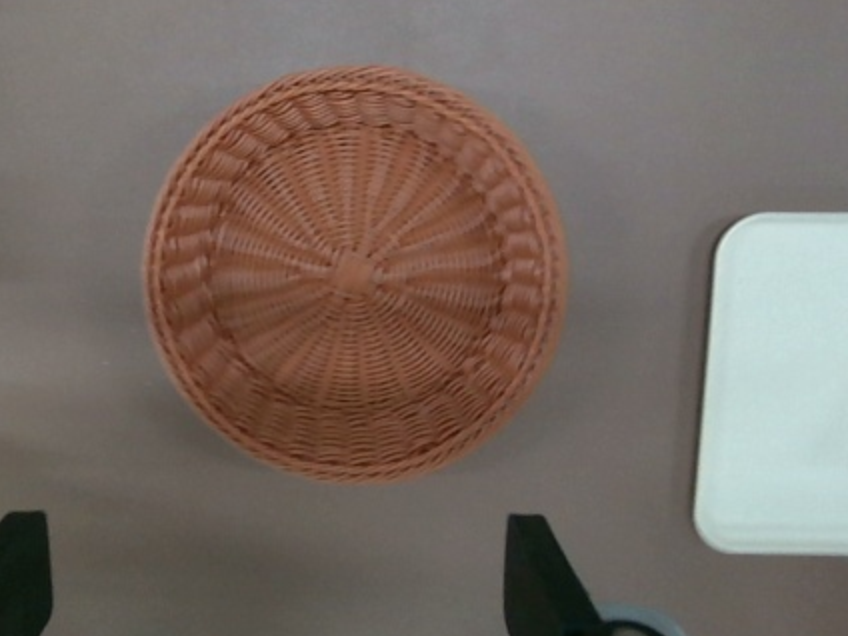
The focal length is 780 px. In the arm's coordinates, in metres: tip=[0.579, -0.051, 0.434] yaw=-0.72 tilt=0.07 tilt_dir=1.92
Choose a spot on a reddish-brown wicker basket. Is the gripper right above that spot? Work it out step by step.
Reddish-brown wicker basket: pixel (357, 257)
Spot straight below the gripper: (355, 270)
Offset right in the picture ≈ 0.001 m
Offset up in the picture ≈ 0.010 m
Picture right, in the arm's axes = (cos(yaw), sin(yaw)) = (cos(-0.72), sin(-0.72)) = (0.752, -0.659)
Picture up, in the arm's axes = (-sin(yaw), cos(yaw)) = (0.659, 0.752)
Move = offset right * picture right + offset up * picture up = 0.001 * (0.752, -0.659) + 0.010 * (0.659, 0.752) = (0.007, 0.007) m
Goal = tip + move = (0.579, -0.051) + (0.007, 0.007) = (0.586, -0.044) m
Distance to move = sqrt(0.007^2 + 0.007^2) = 0.010 m
Lined up (within 0.02 m)? 0.010 < 0.02, so yes
